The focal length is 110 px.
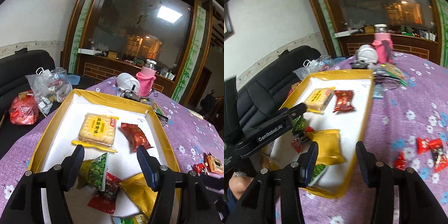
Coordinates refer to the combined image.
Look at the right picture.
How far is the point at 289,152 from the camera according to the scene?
0.217 metres

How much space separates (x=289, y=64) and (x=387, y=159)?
125.1 cm

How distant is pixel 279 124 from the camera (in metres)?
0.116

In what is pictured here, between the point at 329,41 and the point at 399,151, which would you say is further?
the point at 329,41

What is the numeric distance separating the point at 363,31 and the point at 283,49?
3.447 feet

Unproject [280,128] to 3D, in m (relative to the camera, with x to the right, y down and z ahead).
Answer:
(-0.069, 0.020, 0.117)

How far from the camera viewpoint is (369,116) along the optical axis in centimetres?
23.5

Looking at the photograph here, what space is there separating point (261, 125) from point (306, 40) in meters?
1.681

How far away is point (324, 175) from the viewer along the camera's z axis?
0.536 ft

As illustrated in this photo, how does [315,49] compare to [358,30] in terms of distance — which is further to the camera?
[315,49]

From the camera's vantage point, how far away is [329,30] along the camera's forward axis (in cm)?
125.0

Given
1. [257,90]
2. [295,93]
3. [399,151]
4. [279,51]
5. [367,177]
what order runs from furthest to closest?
1. [279,51]
2. [257,90]
3. [295,93]
4. [399,151]
5. [367,177]

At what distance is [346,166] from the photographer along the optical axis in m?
0.167

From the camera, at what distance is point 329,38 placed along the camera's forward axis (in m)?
1.332

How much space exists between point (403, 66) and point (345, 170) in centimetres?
43.5

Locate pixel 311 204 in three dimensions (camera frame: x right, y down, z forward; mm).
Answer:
(-44, 160, 128)

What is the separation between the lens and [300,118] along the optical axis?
227 mm
